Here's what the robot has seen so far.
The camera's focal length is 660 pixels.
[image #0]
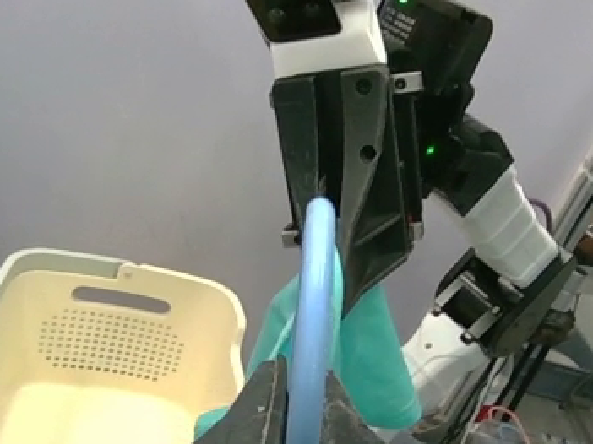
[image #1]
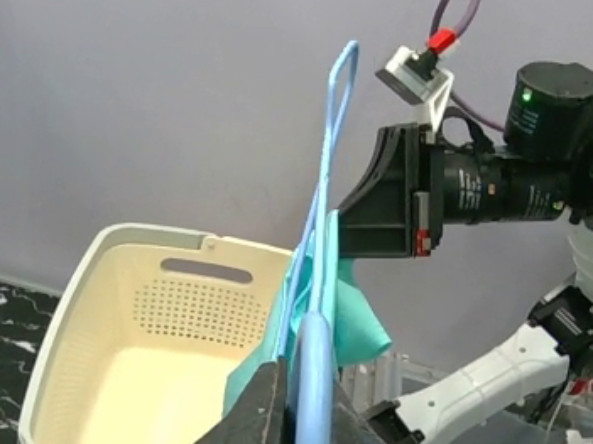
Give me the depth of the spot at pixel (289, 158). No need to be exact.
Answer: About 85 cm
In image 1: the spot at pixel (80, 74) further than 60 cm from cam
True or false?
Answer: True
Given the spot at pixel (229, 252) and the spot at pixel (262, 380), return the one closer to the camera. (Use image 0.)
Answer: The spot at pixel (262, 380)
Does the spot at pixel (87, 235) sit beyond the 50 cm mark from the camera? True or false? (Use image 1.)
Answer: True
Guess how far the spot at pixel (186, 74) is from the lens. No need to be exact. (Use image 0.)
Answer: About 78 cm
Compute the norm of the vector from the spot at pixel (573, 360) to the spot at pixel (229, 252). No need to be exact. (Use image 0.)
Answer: About 230 cm
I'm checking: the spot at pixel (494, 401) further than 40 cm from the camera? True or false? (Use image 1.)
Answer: True
